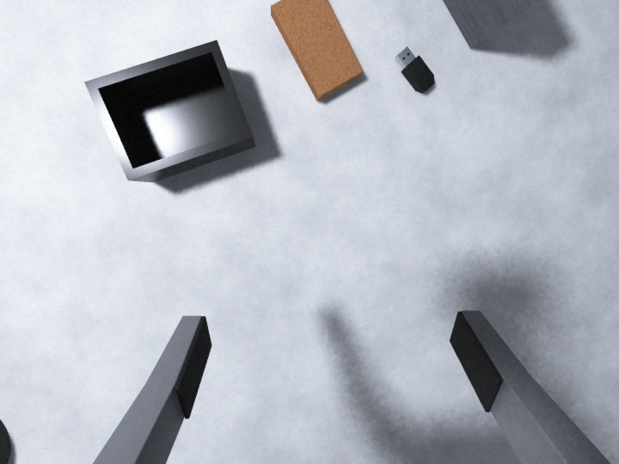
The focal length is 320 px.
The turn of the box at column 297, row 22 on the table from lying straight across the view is 60 deg.
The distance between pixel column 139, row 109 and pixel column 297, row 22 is 0.14 meters.
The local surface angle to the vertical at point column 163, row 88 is 1 deg.
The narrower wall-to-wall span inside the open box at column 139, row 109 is 0.05 meters.
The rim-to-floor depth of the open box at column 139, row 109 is 0.04 meters.
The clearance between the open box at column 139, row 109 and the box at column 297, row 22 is 0.05 meters.
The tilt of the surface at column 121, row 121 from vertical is 0 deg.
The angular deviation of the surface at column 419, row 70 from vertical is 90 deg.
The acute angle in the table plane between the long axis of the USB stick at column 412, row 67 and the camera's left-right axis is 47 deg.
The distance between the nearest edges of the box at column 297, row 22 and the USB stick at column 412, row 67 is 0.03 meters.
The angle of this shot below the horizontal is 80 deg.
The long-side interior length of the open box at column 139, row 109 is 0.08 meters.
